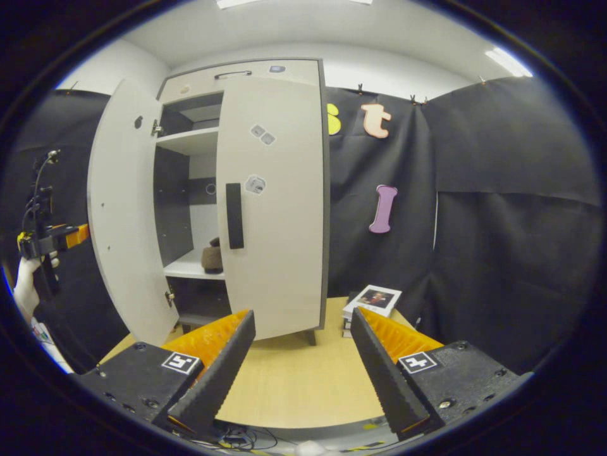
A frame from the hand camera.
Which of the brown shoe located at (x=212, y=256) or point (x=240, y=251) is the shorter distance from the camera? Point (x=240, y=251)
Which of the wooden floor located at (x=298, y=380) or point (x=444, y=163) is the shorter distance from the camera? The wooden floor located at (x=298, y=380)
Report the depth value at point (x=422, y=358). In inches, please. 2.5 inches
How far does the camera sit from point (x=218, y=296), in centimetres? 71.4 centimetres
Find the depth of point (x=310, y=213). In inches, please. 19.3 inches
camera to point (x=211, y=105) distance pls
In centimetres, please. 50.4 centimetres
